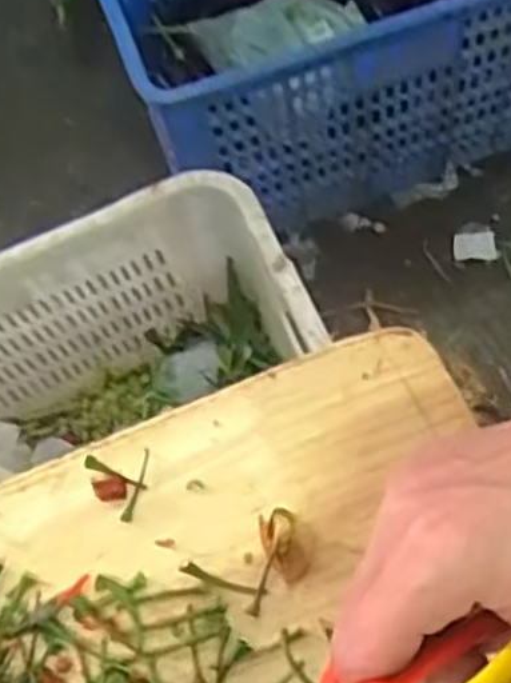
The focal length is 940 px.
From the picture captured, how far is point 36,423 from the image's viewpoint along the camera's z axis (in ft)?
4.067

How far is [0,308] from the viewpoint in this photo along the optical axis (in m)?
1.047

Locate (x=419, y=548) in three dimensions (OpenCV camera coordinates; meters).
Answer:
(0.050, 0.062, 0.283)

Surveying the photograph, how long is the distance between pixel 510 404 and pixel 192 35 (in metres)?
0.669

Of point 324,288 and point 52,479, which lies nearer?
point 52,479

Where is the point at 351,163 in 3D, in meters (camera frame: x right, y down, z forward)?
(0.126, -0.234, 1.217)

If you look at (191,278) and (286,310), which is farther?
(191,278)

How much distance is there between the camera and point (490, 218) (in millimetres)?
1321

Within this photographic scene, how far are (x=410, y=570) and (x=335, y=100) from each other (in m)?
0.870

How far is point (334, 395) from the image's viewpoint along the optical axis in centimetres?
41.6

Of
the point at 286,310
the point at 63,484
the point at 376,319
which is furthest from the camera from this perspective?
the point at 376,319

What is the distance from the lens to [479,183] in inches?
51.39

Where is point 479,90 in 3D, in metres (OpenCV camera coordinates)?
(0.288, -0.325, 1.177)

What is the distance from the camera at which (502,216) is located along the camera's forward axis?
1265 mm

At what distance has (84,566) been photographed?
40.1 centimetres

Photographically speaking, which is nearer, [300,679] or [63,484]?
[300,679]

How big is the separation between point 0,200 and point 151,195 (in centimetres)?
49.1

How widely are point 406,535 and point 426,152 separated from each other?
3.396ft

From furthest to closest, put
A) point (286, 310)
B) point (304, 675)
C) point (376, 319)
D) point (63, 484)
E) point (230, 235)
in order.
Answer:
point (376, 319)
point (230, 235)
point (286, 310)
point (63, 484)
point (304, 675)

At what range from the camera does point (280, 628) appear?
0.381 m

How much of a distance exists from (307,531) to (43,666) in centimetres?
11.5

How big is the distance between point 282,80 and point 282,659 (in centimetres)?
75.5

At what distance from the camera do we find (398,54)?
104.1 centimetres
